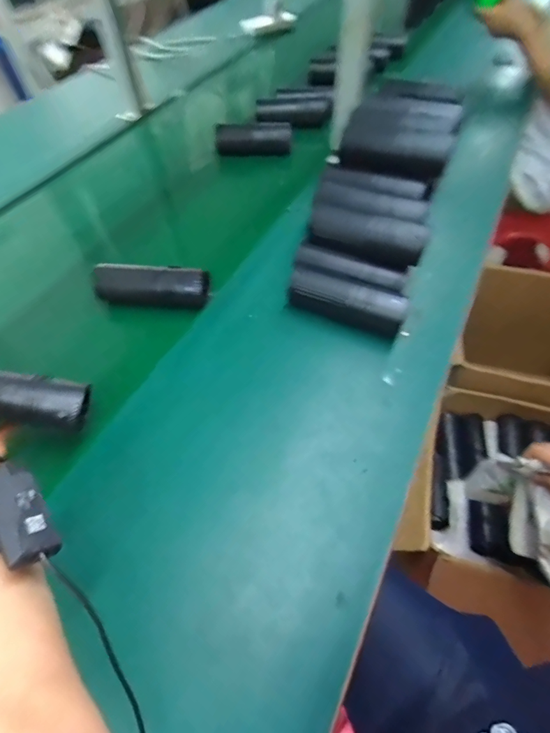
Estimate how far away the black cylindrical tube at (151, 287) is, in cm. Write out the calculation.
Edges: (92, 283), (209, 290)
Real size ≈ 17.0 cm
Size in the image = √((209 - 92)² + (290 - 283)²) = 117 px
Focal length ≈ 390 px
Distance = focal length · real size / size in the image = 390 · 17.0 / 117 = 56.7 cm
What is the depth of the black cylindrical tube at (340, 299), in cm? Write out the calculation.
Edges: (289, 287), (404, 320)
Real size ≈ 16.5 cm
Size in the image = √((404 - 289)² + (320 - 287)²) = 120 px
Distance = focal length · real size / size in the image = 390 · 16.5 / 120 = 53.6 cm
